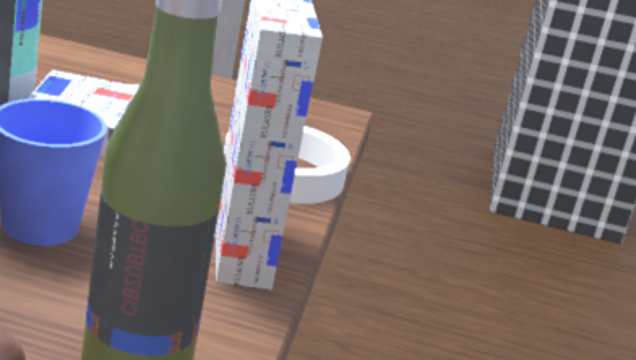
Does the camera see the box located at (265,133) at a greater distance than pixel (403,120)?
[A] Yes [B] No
B
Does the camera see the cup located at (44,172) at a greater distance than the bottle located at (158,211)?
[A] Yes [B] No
A
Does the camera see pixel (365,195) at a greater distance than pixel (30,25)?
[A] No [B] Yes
B
